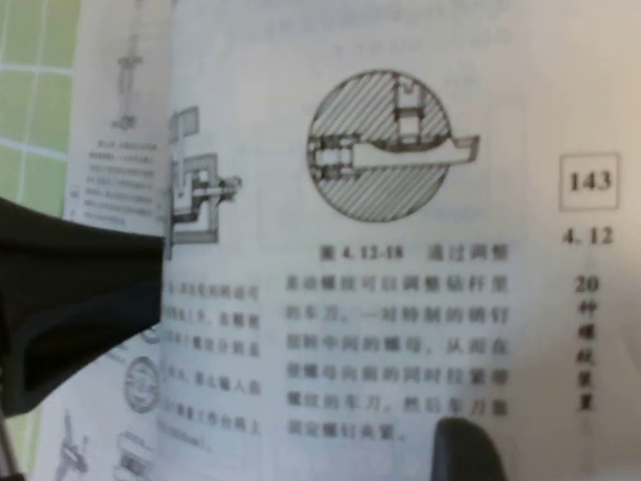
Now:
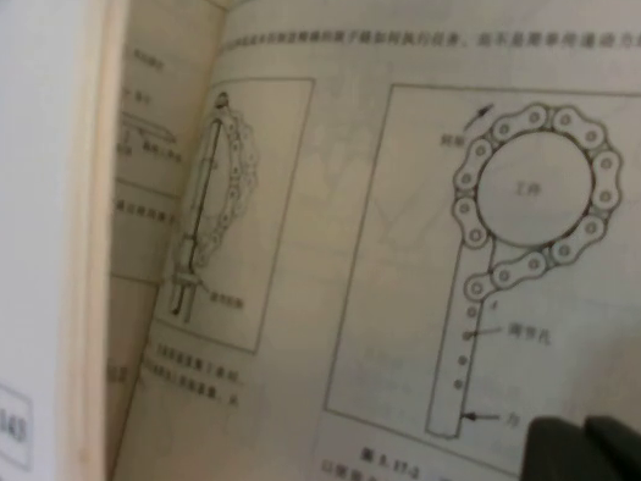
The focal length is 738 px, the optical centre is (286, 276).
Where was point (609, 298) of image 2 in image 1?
out of view
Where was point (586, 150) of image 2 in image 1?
out of view
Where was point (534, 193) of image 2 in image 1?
out of view
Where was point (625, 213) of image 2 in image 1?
out of view
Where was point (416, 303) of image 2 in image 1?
out of view
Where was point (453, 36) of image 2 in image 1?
out of view
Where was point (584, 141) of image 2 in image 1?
out of view
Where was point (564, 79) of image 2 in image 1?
out of view
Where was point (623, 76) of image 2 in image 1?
out of view
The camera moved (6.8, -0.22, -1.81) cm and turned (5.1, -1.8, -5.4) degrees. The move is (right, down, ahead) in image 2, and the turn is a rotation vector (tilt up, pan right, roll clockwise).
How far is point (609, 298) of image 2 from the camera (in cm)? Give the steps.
In image 1: out of view, so can't triangulate
Estimated depth ≈ 13.5 cm
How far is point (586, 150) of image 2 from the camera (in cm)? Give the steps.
In image 1: out of view, so can't triangulate
Estimated depth ≈ 14.2 cm
